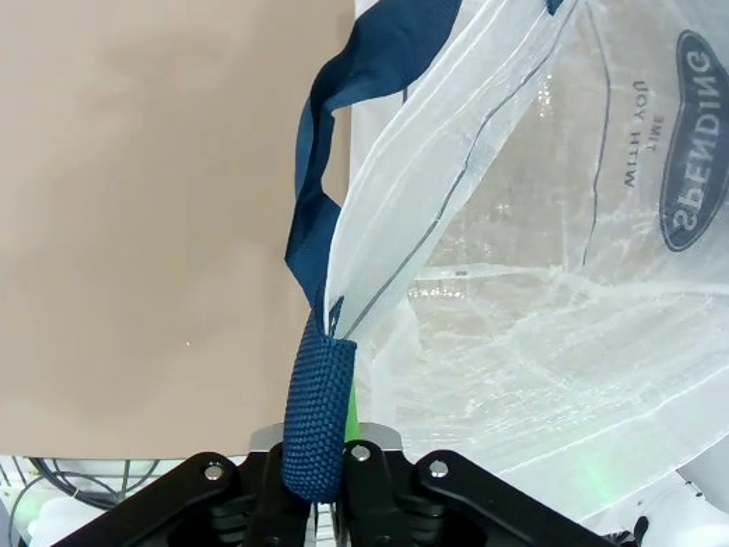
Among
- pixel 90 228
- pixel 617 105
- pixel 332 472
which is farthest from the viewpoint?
pixel 617 105

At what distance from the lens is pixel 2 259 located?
0.309 metres

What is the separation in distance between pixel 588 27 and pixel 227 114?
0.286m

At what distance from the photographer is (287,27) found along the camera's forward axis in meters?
0.305

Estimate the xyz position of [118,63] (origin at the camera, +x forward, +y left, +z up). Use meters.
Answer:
(0.287, 0.161, 0.139)

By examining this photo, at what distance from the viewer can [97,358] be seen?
1.162 feet

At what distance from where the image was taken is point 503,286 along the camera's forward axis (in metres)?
0.396

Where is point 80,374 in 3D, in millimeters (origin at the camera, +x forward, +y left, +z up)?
(355, 225, -81)

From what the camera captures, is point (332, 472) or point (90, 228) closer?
point (332, 472)

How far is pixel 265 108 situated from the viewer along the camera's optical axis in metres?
0.321

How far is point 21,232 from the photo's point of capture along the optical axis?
0.306 meters

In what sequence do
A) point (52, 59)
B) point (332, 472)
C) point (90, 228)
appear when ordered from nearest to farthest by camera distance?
1. point (332, 472)
2. point (52, 59)
3. point (90, 228)

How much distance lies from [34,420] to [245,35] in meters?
0.354

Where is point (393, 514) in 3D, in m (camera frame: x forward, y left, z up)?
(0.089, -0.006, -0.046)

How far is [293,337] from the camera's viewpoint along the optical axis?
38.6cm

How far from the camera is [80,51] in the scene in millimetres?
277

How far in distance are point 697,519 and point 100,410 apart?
72.3 centimetres

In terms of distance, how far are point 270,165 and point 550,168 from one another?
0.717 ft

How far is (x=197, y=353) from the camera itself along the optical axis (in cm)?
37.2

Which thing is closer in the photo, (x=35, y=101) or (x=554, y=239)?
(x=35, y=101)

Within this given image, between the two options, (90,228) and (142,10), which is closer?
(142,10)

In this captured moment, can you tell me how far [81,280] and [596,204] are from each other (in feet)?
1.341

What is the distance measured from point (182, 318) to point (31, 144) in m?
0.170
